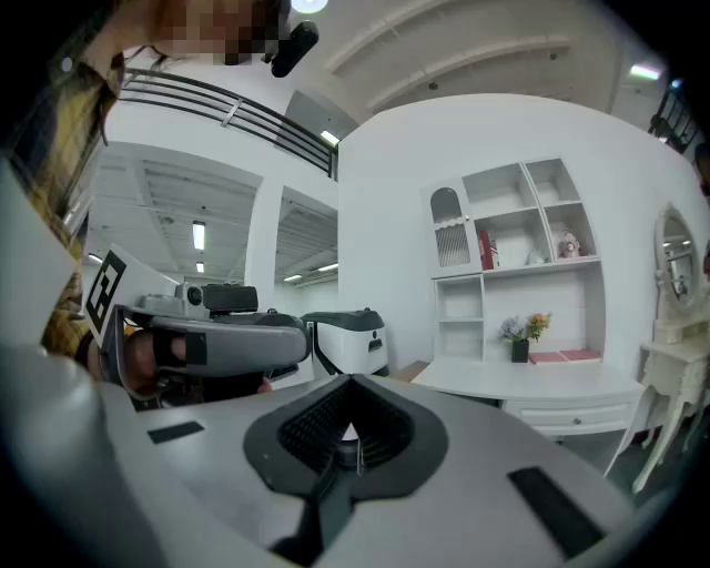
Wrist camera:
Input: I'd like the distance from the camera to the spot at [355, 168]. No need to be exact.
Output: 1904 mm.
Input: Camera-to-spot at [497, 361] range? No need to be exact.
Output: 733 mm.
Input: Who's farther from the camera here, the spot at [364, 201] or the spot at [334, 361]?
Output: The spot at [364, 201].
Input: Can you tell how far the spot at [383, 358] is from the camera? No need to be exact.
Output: 1159 mm.
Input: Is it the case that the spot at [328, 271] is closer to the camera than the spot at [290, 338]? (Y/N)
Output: N.
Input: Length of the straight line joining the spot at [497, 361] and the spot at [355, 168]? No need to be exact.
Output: 2435 mm.
